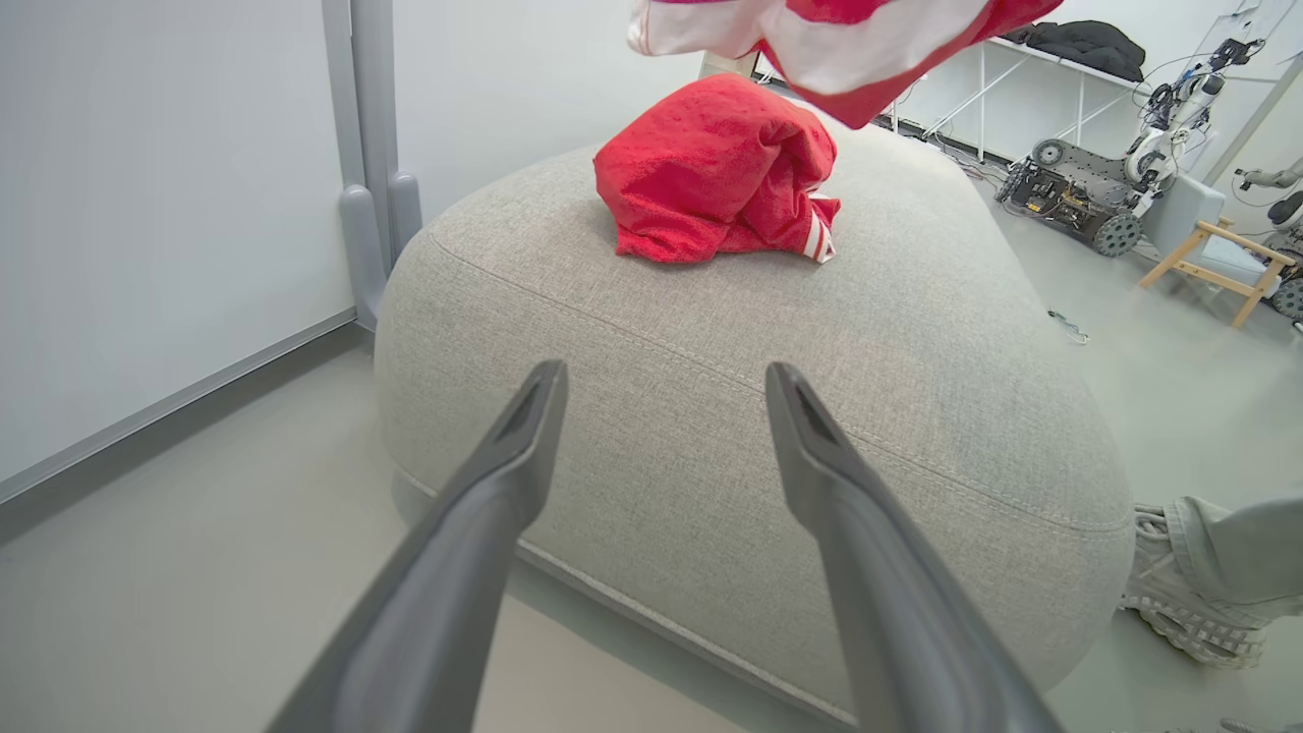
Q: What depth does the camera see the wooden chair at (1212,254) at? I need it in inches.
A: 78.0 inches.
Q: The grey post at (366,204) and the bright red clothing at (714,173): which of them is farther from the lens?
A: The grey post.
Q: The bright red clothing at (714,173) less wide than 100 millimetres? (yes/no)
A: No.
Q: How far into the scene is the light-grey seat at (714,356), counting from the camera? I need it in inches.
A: 11.9 inches.
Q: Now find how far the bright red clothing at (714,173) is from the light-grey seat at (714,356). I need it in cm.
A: 11.3 centimetres.
